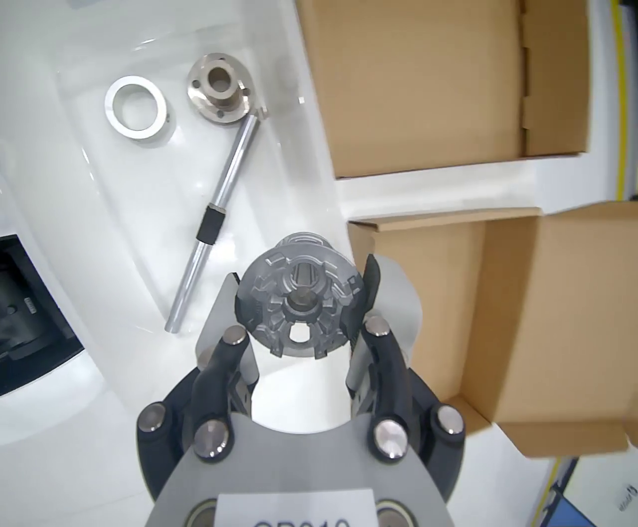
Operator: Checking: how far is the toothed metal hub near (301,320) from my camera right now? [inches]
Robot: 4.4 in
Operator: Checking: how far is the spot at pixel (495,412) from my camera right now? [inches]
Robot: 13.4 in
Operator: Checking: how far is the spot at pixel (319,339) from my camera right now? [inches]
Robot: 4.4 in
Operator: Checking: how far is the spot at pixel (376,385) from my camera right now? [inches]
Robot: 2.9 in
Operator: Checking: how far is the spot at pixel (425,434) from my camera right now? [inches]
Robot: 2.8 in
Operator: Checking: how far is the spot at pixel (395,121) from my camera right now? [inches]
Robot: 10.1 in
